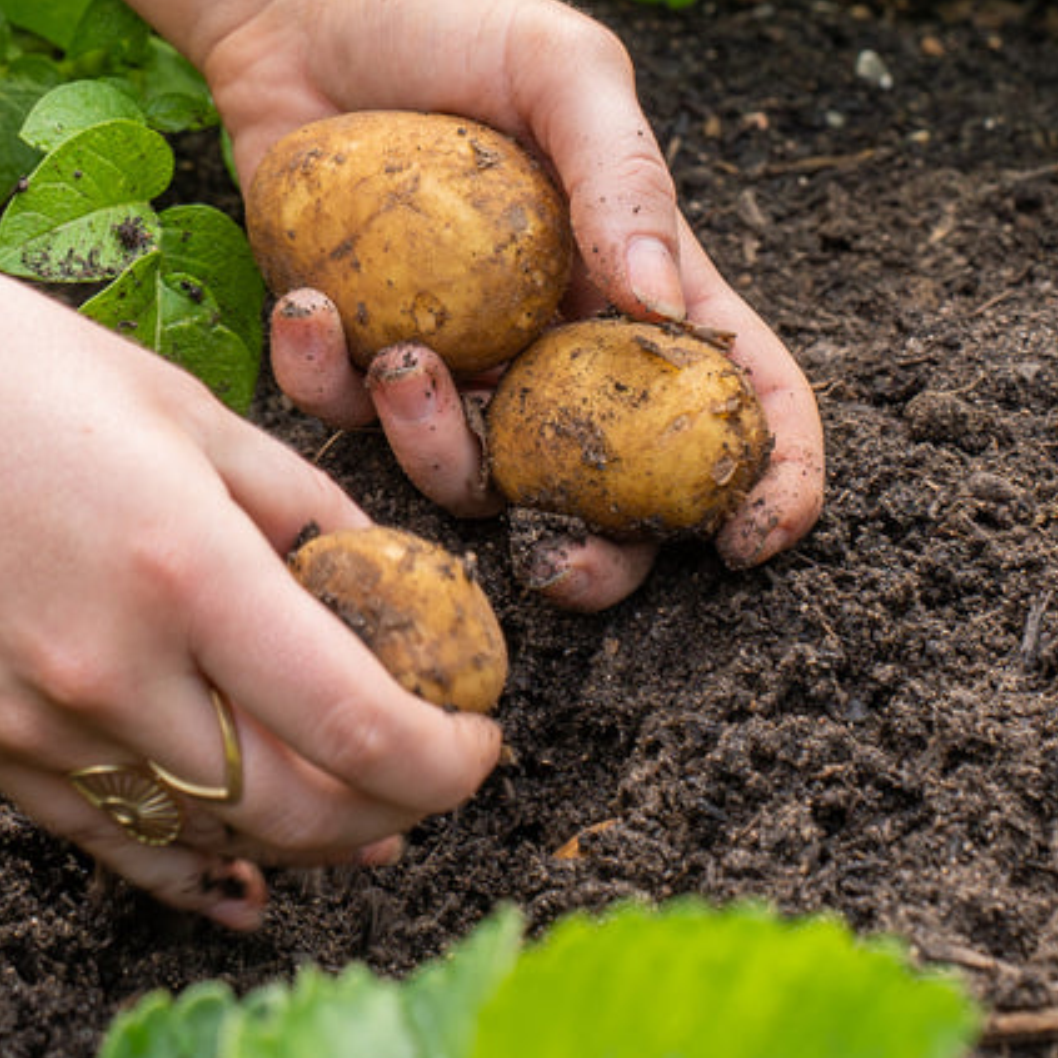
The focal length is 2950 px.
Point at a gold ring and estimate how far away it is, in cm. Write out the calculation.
Pixel: (161, 786)
Edge pixels: (101, 809), (241, 751)
Span in pixels = √((241 − 101)² + (809 − 751)²) = 152 px
True span ≈ 2.5 cm
Distance = focal length × true span / span in pixels = 2950 × 2.5 / 152 = 48.5 cm
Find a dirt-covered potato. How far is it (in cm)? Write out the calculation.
Pixel: (413, 233)
Edge pixels: (246, 181), (569, 278)
Span in pixels = √((569 − 246)² + (278 − 181)²) = 337 px
True span ≈ 6.3 cm
Distance = focal length × true span / span in pixels = 2950 × 6.3 / 337 = 55.1 cm
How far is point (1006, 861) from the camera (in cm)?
48.6
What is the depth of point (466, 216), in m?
0.544
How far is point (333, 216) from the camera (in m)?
0.553
